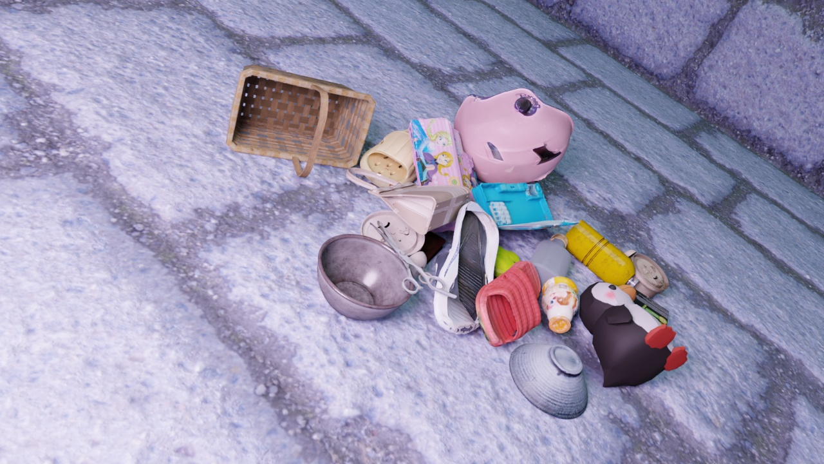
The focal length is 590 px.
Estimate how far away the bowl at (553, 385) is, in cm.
90.0
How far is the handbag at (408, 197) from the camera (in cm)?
100.4
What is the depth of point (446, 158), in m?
1.11
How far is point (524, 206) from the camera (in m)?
1.14
